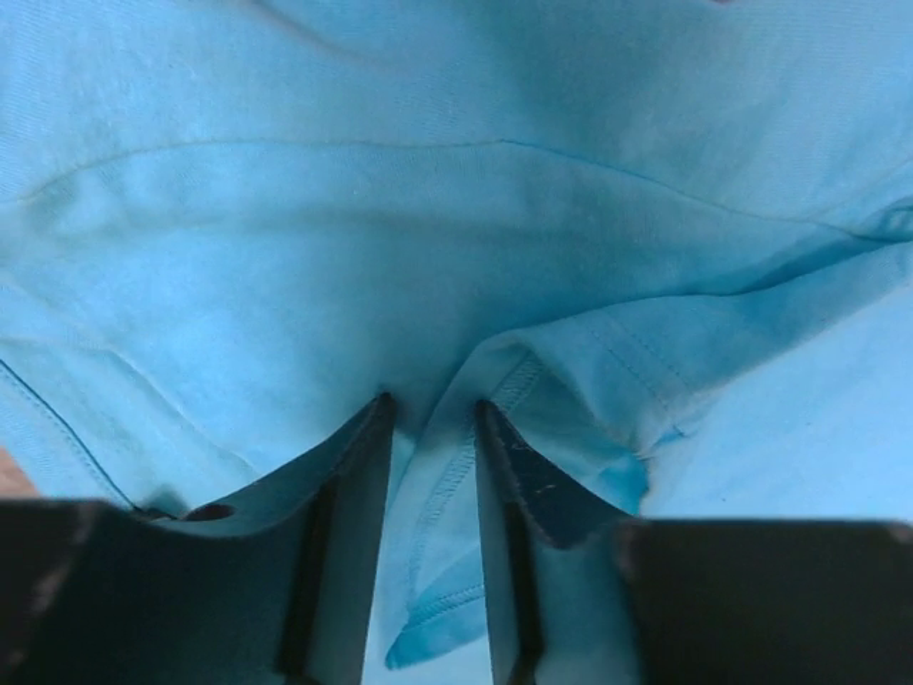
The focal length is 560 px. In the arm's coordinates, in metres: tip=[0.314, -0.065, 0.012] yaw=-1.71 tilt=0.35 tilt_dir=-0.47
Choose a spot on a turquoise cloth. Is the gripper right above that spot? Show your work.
Turquoise cloth: pixel (619, 220)
Going straight down, the gripper lands at: (432, 412)
Error right in the image ≈ 0.039 m
Error up in the image ≈ 0.056 m
Image right, in the arm's axes = (cos(yaw), sin(yaw)) = (cos(-1.71), sin(-1.71)) = (-0.139, -0.990)
Image up, in the arm's axes = (-sin(yaw), cos(yaw)) = (0.990, -0.139)
Move = error right * image right + error up * image up = 0.039 * (-0.139, -0.990) + 0.056 * (0.990, -0.139) = (0.050, -0.046) m
New position = tip + move = (0.314, -0.065) + (0.050, -0.046) = (0.364, -0.111) m
Length of the move = sqrt(0.050^2 + (-0.046)^2) = 0.068 m
Lined up (within 0.02 m)? 0.068 >= 0.02, so no
